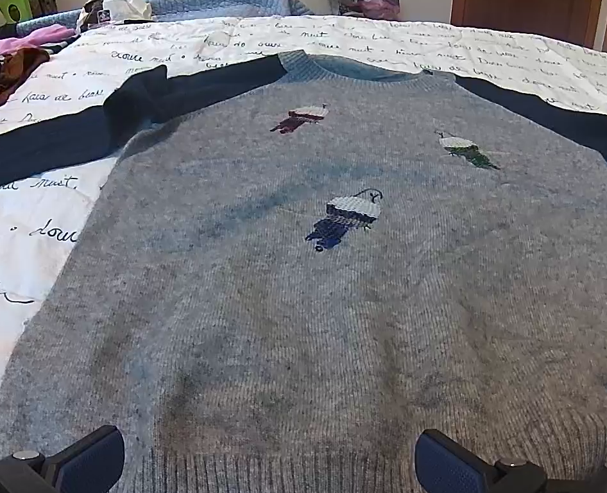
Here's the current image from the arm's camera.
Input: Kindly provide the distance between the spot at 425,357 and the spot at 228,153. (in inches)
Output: It's about 9.8 in.
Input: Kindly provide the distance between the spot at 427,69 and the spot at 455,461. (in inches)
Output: It's about 22.2 in.
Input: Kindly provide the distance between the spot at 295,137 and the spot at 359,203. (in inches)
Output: It's about 4.6 in.
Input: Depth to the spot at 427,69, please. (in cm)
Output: About 57.8 cm.
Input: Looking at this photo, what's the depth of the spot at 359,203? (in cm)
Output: Estimated at 33.5 cm.
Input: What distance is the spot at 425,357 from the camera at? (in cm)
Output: It's about 22.8 cm away.
